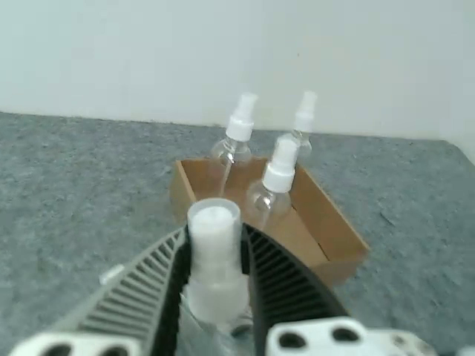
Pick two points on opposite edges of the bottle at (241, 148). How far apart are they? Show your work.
True size ≈ 3.2 cm
Edge pixels: (223, 138), (252, 154)
Size in pixels = √((252 - 223)² + (154 - 138)²) = 33 px
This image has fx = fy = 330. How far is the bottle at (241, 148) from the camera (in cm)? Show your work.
Depth = focal length · true size / size in pixels = 330 · 3.2 / 33 = 32.0 cm
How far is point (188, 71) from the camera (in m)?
0.45
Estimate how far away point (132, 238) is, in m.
0.32
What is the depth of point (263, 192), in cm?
26.7
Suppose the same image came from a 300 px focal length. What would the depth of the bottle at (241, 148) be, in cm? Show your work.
Depth = focal length · true size / size in pixels = 300 · 3.2 / 33 = 29.1 cm
